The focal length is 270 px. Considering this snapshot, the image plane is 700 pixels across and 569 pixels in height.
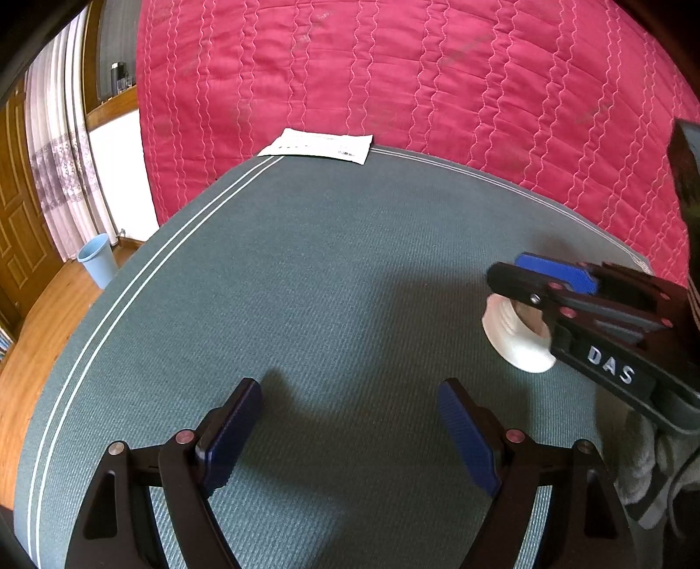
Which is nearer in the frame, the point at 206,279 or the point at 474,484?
the point at 474,484

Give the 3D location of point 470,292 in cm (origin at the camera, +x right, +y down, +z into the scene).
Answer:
(8.3, -1.1, 17.7)

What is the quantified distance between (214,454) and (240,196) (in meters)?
0.244

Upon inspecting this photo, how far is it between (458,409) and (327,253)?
0.137m

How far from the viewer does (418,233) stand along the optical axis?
218mm

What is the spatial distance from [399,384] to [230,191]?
0.820 feet

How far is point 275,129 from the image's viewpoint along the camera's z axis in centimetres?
37.7

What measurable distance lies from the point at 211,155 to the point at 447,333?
1.780ft

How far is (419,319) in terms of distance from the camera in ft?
0.518

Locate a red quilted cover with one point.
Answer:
(393, 65)

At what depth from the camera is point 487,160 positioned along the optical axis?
34.3 centimetres

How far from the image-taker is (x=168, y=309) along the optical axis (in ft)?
0.477

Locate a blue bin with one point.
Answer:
(99, 258)

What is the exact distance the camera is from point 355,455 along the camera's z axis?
106 mm

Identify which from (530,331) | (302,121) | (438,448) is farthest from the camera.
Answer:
(302,121)

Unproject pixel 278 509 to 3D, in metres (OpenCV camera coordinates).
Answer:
(-0.031, 0.084, 0.086)

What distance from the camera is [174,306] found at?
0.147 meters

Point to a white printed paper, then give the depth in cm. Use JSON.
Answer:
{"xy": [319, 146], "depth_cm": 32.5}

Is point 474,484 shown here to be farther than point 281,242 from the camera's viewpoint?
No

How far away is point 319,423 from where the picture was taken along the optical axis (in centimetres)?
11.4
